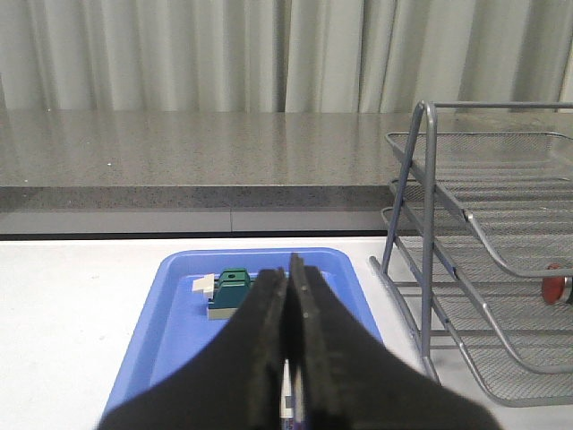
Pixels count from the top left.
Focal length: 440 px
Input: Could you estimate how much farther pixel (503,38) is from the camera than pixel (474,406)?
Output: ~3.9ft.
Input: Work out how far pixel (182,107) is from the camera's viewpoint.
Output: ~4.2ft.
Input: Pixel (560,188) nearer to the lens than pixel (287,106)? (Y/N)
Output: Y.
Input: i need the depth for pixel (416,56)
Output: ~4.2ft.
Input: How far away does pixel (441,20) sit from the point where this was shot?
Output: ~4.1ft.
